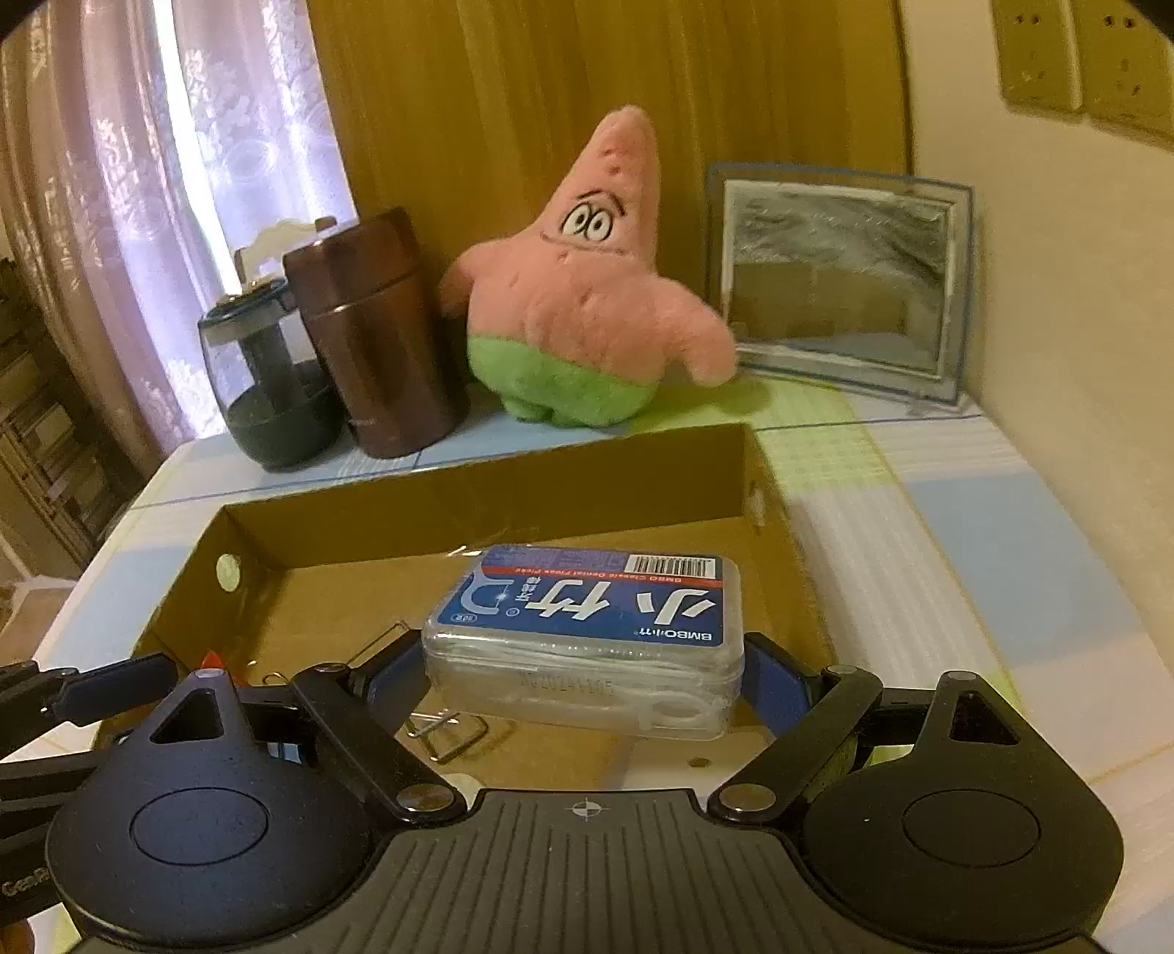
1. If the robot picked up the cardboard box @ (340, 568), would it need to carry it left or right to reach the blue label?
right
2. Looking at the cardboard box @ (340, 568), would the blue label have to come closer to the camera or go farther from it to end up there?
farther
